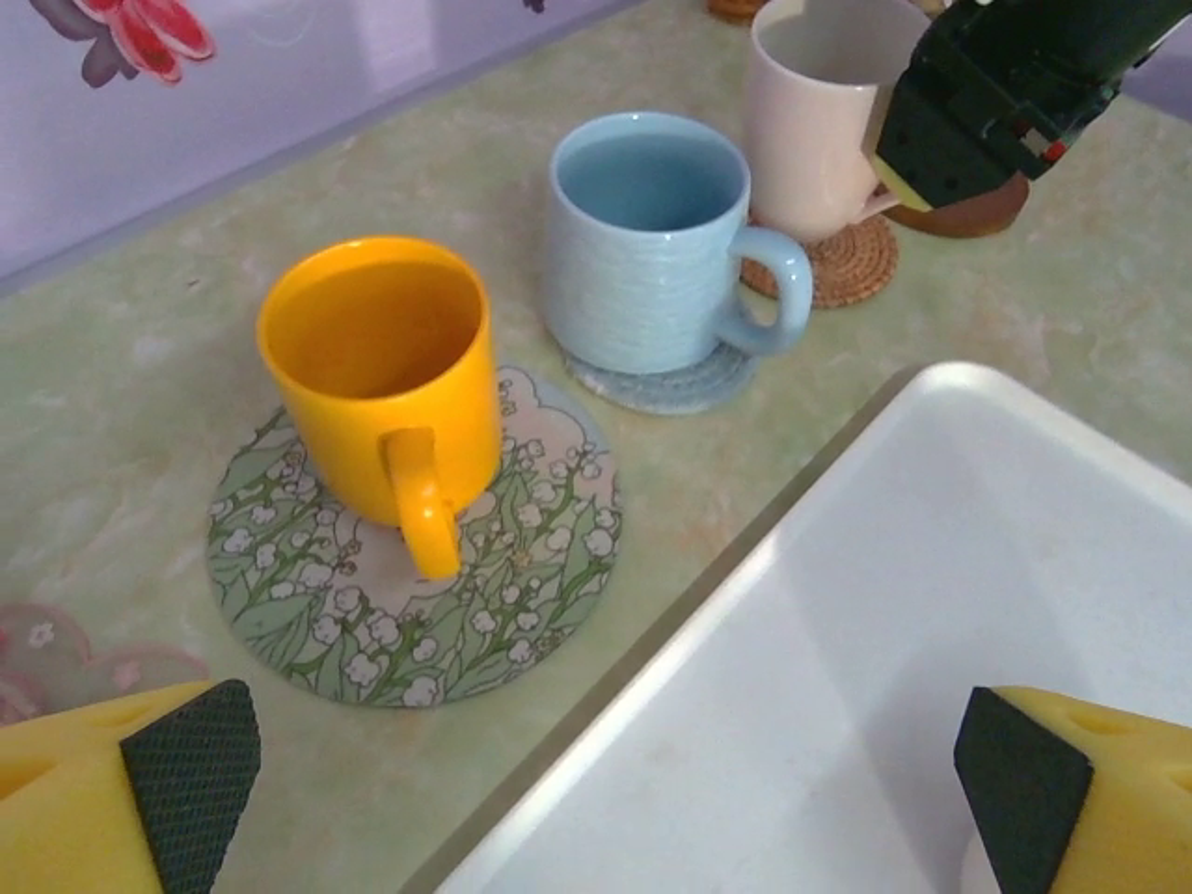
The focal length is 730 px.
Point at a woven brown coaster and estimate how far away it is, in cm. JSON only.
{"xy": [848, 269], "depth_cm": 41.5}
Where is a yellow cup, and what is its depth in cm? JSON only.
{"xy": [382, 371], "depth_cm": 33.1}
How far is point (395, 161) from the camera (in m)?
0.468
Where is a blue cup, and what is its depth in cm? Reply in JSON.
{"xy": [641, 235], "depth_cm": 30.0}
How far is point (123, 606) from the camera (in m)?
0.297
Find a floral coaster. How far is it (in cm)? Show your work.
Pixel: (503, 598)
Opposite edges: (214, 588), (621, 505)
Span in the image = √((621 − 214)² + (588 − 505)²) = 415 px
Real span ≈ 17.6 cm
Distance from the camera = focal length × real span / span in the image = 730 × 17.6 / 415 = 31.0 cm
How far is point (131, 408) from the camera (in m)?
0.352
